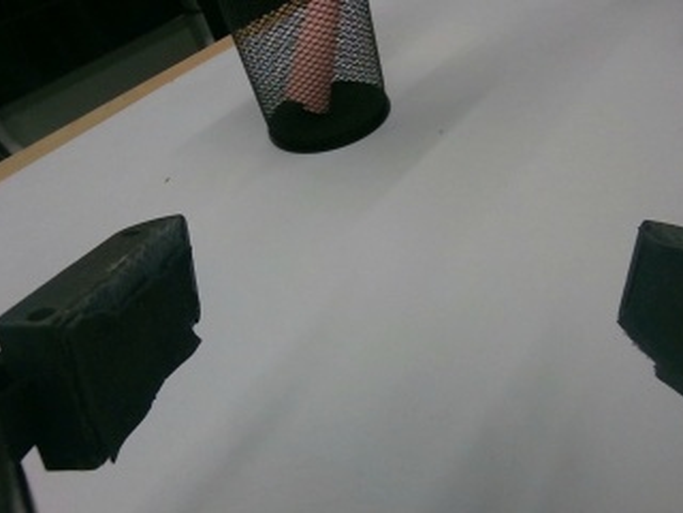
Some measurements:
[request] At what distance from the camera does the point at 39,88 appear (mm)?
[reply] Somewhere near 1511 mm.
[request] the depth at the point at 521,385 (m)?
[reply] It's 0.152 m away.
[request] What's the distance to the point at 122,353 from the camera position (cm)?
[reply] It's about 7.5 cm away.
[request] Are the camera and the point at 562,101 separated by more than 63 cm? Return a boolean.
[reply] false
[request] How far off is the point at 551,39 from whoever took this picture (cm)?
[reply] It's 32.4 cm away.
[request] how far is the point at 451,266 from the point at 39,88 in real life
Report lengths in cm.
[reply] About 172.6 cm.
